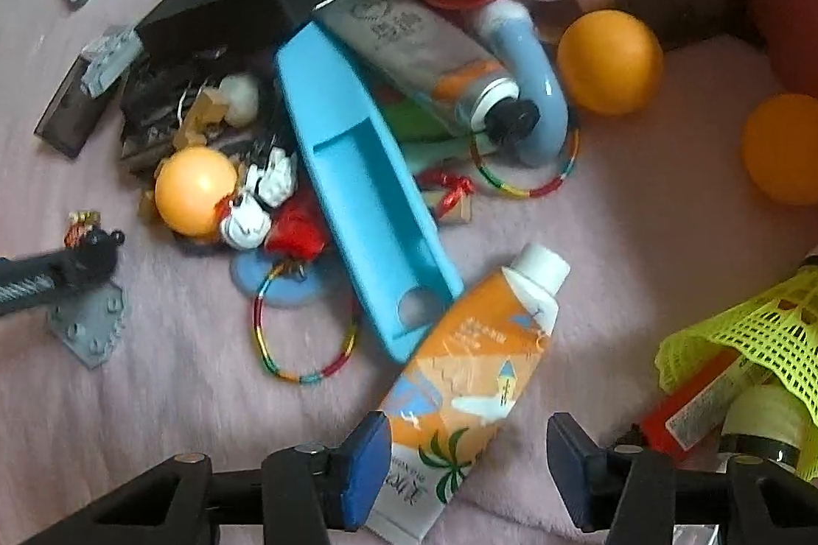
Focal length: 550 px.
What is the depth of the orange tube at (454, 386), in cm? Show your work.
True span ≈ 3.5 cm
Endpoints: (411, 358), (505, 420)
Span in the image = √((505 − 411)² + (420 − 358)²) = 113 px
Depth = focal length × true span ÷ span in the image = 550 × 3.5 ÷ 113 = 17.0 cm
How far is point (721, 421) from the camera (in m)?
0.159
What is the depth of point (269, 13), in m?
0.185
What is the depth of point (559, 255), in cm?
19.4
